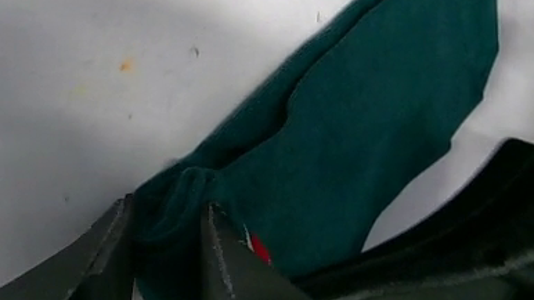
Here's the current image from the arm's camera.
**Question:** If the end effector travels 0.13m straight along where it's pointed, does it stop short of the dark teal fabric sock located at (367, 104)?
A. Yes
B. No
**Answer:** B

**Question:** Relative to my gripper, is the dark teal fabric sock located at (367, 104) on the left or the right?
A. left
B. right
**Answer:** B

